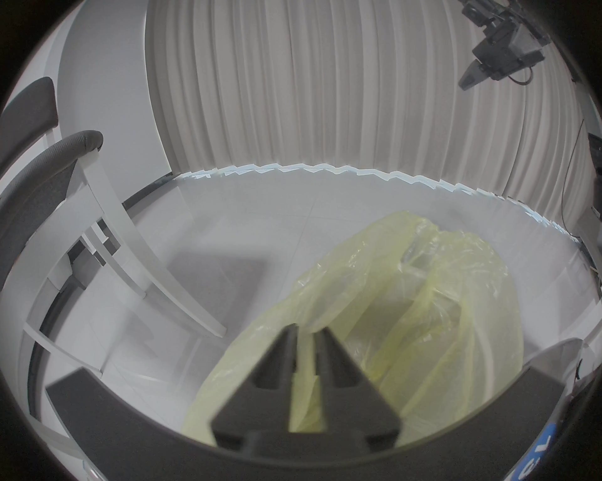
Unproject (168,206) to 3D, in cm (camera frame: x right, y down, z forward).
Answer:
(-97.2, -25.6, 96.2)

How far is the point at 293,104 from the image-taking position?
94.7 centimetres

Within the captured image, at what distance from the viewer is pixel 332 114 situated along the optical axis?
0.92 metres

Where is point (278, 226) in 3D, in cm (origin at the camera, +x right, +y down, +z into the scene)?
(-9.7, -6.2, 66.4)

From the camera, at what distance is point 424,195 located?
83.6 centimetres

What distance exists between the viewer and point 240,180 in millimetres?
1158

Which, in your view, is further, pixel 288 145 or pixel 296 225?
pixel 288 145

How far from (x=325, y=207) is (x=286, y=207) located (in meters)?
0.19

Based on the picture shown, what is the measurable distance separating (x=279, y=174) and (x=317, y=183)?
377 millimetres

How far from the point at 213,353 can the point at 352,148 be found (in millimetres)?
1320

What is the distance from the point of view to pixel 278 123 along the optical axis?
1.03 meters

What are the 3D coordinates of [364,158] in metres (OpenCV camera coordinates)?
(0.450, -0.599, 1.057)

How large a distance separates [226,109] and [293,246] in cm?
130.9

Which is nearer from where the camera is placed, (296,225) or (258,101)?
(296,225)

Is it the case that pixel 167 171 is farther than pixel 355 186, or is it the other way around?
pixel 167 171

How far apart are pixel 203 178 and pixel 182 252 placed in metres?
1.11

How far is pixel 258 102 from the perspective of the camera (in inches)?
37.96

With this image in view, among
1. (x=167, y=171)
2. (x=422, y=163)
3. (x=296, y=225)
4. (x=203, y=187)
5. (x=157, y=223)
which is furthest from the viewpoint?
(x=167, y=171)

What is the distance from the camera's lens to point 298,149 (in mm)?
1173

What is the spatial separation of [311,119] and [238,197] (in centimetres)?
73.7

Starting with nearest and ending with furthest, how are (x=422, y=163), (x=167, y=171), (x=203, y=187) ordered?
1. (x=422, y=163)
2. (x=203, y=187)
3. (x=167, y=171)

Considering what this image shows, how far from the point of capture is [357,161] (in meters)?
1.10

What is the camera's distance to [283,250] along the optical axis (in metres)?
0.55
